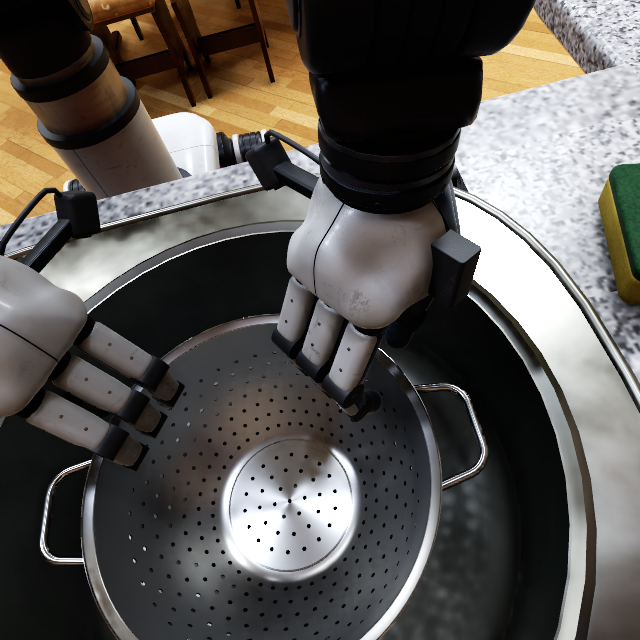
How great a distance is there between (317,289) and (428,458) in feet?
0.465

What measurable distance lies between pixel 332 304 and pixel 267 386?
0.208m

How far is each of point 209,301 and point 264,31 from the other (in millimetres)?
2086

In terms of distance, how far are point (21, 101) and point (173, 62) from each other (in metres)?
0.872

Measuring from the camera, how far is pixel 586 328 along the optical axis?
304mm

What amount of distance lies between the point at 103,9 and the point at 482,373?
6.376 feet

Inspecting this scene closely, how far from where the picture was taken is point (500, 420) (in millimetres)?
378

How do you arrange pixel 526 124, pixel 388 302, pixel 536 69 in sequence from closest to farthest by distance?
pixel 388 302 → pixel 526 124 → pixel 536 69

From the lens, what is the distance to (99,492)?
1.098ft

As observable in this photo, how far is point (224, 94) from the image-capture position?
2066 mm

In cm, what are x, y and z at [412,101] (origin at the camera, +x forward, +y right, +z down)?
(17.6, 3.4, -7.9)

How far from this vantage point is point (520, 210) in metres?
0.362

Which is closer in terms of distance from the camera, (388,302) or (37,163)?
(388,302)

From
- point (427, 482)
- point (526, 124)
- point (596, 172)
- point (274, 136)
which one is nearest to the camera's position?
point (274, 136)

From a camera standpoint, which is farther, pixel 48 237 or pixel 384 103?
pixel 48 237

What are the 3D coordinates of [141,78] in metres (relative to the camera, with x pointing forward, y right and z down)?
(2.246, -0.829, -1.122)

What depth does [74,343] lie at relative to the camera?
10.72 inches

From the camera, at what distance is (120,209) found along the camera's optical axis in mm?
440

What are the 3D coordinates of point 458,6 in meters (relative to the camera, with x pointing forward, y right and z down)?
(0.140, 0.040, -0.091)

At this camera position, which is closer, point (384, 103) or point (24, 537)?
point (384, 103)

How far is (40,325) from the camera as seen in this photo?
24.2 centimetres

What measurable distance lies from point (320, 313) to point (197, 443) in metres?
0.216

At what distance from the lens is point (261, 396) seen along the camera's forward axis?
42.8cm
